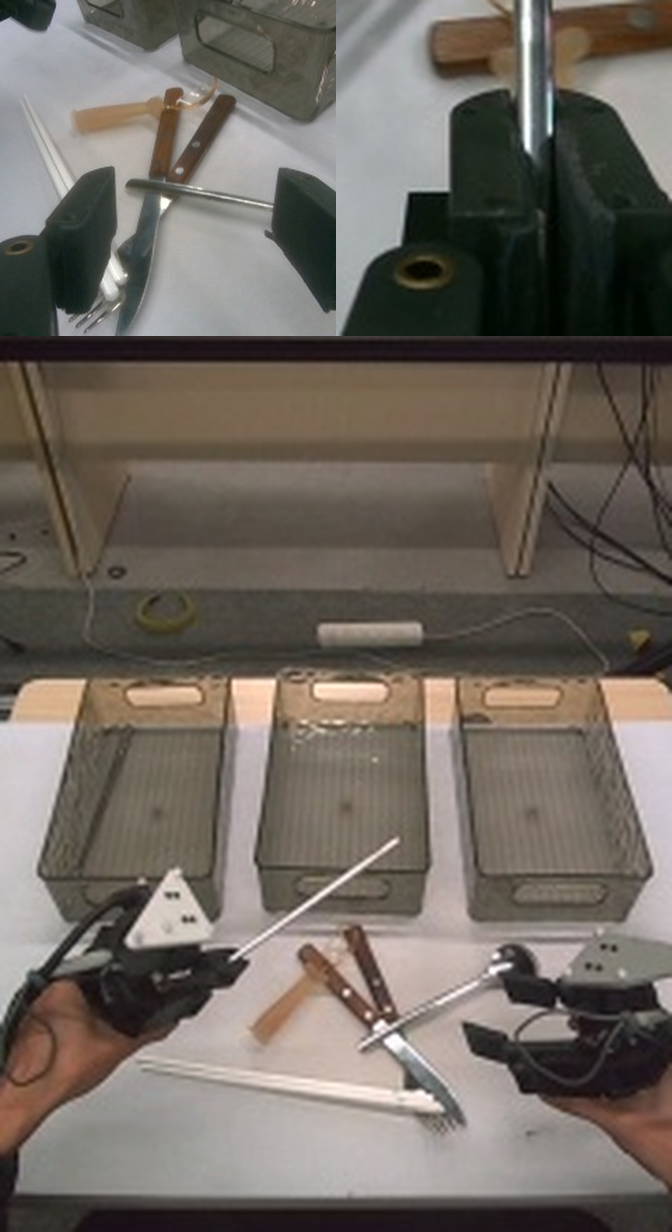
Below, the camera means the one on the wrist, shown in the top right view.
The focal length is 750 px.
Between the spot at pixel (347, 162) and the spot at pixel (550, 292), the one that comes first in depth is the spot at pixel (550, 292).
The range from the camera to the spot at pixel (512, 214) is 3 inches.
The estimated depth of the spot at pixel (587, 125) from the camera is 4 inches.
The spot at pixel (389, 60) lies at a distance from the spot at pixel (587, 125) of about 5 inches.
The spot at pixel (389, 60) appears at a camera distance of 9 inches.
